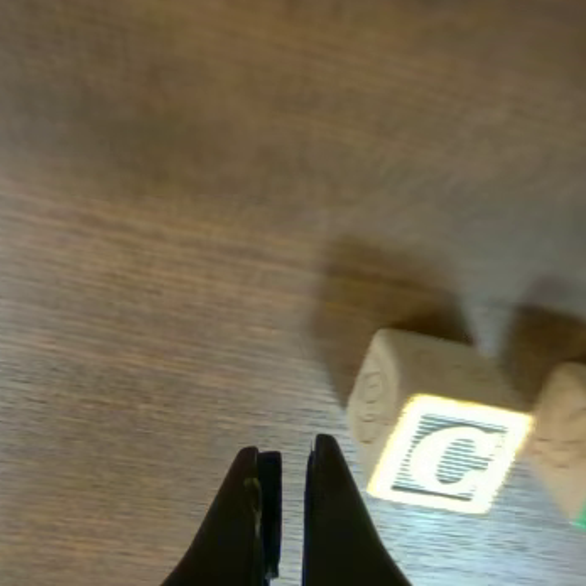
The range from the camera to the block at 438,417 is 12 centimetres.
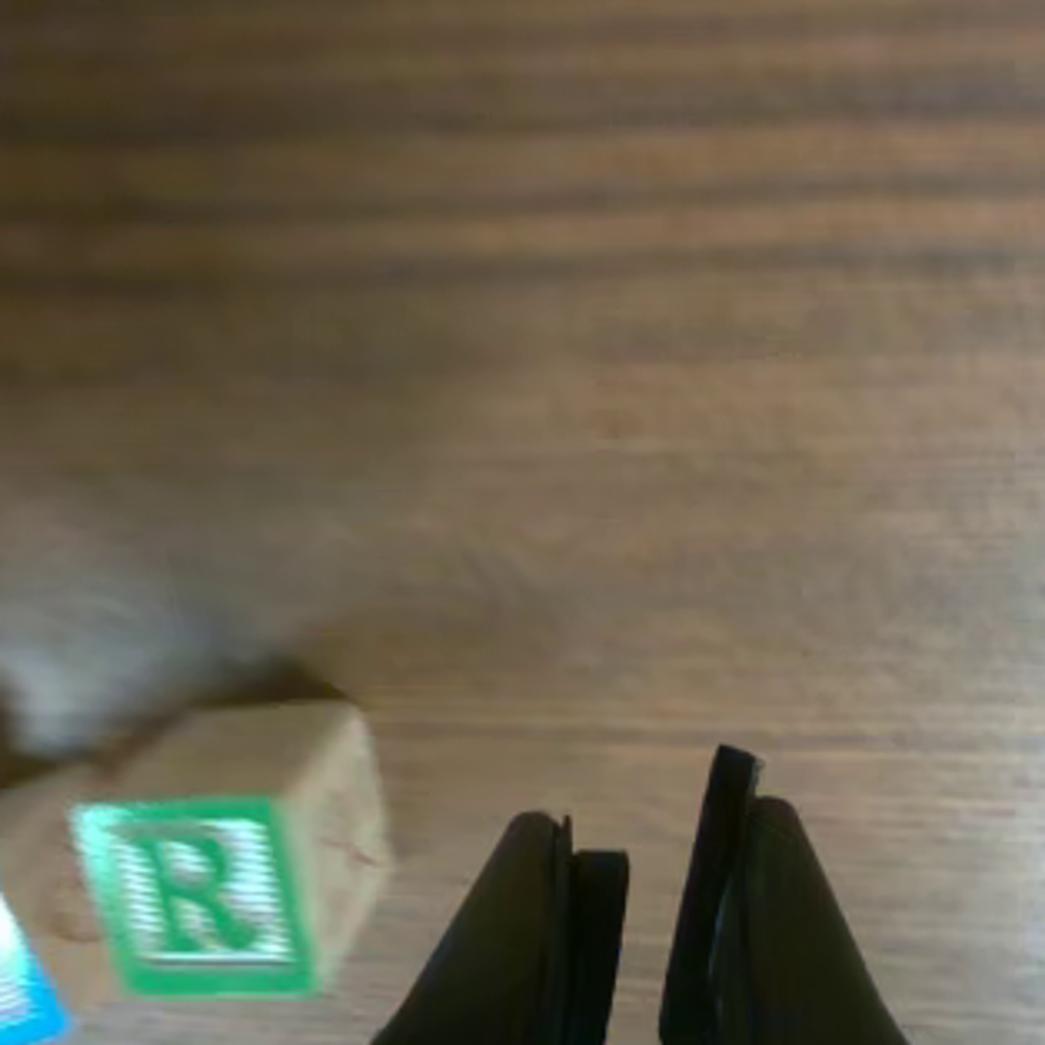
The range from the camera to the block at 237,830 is 14 centimetres.
